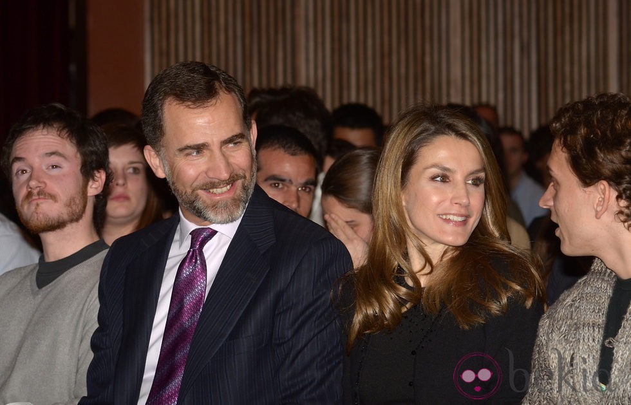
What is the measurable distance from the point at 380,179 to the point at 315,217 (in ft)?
4.83

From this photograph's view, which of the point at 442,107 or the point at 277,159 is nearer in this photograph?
the point at 442,107

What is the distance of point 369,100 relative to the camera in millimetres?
6996

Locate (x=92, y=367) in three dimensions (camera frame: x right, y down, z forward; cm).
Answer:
(-69, 51, 233)

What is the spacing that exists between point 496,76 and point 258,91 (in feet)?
9.97

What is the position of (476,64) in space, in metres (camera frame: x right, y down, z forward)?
(1.46, -1.25, 6.85)

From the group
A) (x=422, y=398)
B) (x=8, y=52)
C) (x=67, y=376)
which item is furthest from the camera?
(x=8, y=52)

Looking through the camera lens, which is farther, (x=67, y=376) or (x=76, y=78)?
(x=76, y=78)

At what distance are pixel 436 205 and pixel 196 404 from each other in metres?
0.87

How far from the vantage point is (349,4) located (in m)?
6.88

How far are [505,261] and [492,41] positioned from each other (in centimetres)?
502

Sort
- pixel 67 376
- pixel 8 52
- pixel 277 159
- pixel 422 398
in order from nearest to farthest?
1. pixel 422 398
2. pixel 67 376
3. pixel 277 159
4. pixel 8 52

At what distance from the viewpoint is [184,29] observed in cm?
704

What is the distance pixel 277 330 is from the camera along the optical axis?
2068 millimetres

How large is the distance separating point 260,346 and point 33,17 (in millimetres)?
5422

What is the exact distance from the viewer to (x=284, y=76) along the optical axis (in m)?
7.02

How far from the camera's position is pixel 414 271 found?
2.29 metres

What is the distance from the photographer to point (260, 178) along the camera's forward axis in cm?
341

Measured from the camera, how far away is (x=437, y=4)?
6836 millimetres

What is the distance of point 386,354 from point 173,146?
88cm

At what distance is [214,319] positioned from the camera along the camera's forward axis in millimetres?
2074

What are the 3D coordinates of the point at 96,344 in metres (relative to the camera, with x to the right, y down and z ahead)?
(-0.68, 0.44, 2.35)

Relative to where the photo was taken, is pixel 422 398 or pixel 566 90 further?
pixel 566 90
